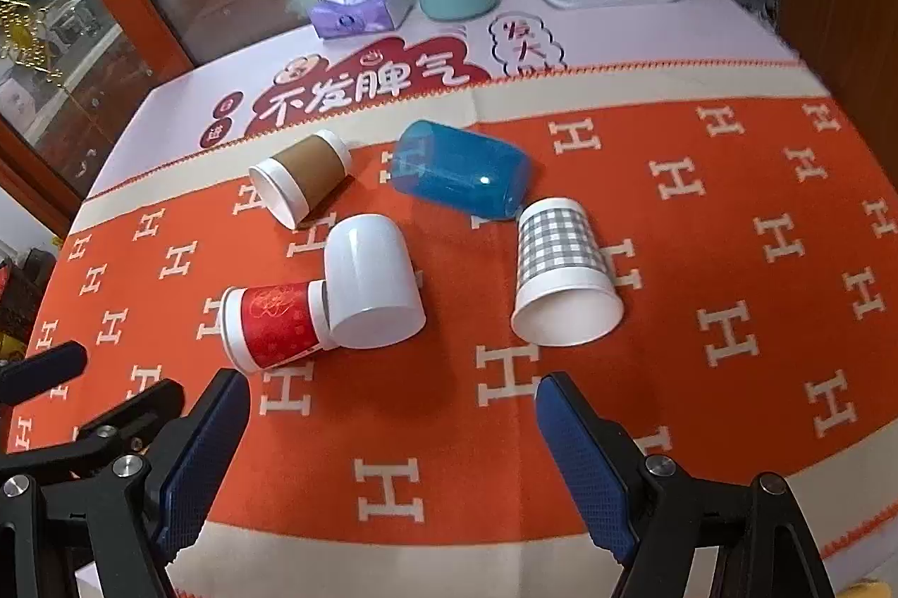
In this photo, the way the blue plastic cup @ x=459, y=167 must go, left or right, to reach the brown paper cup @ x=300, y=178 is left.
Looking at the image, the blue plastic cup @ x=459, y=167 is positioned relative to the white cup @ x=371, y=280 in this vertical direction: up.
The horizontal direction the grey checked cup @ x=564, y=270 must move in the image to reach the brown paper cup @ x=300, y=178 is left.
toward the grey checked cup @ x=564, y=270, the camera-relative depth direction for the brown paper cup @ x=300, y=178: closer
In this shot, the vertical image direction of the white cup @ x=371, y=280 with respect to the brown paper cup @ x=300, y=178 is down.
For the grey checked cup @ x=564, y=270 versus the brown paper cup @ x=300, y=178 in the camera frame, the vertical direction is down.
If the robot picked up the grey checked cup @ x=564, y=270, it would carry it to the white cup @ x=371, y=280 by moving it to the left in the frame.
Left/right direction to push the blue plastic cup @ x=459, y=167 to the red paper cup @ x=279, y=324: left.
